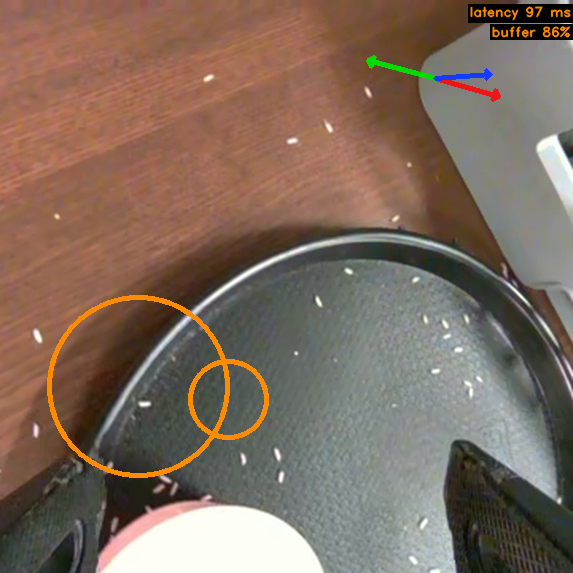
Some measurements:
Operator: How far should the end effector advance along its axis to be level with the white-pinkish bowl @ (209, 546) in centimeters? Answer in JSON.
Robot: {"result_cm": 8.0}
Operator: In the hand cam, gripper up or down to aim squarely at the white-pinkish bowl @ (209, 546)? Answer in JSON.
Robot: {"result": "down"}
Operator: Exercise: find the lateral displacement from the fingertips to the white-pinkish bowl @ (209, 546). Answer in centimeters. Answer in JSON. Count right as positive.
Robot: {"right_cm": -2.9}
